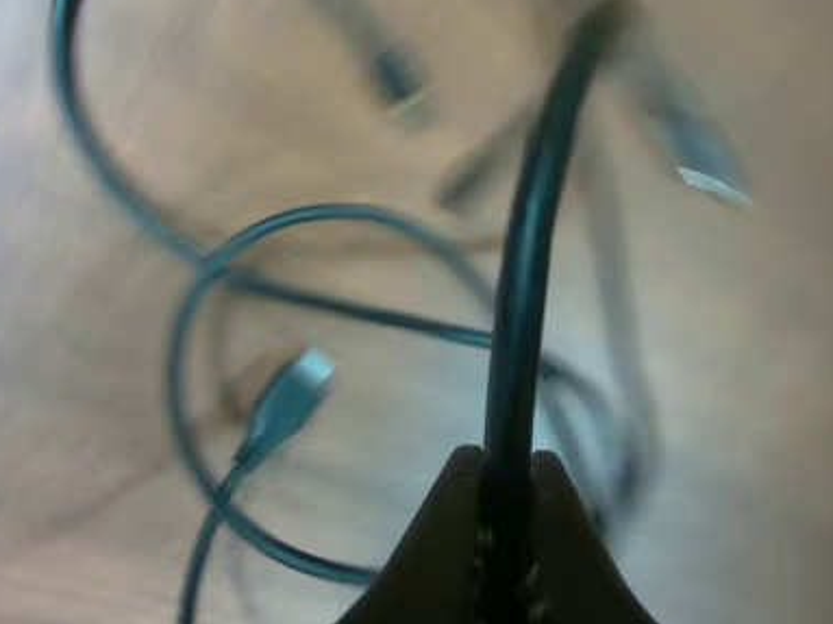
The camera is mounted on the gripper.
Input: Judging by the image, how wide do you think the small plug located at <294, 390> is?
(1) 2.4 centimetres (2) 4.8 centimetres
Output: (1)
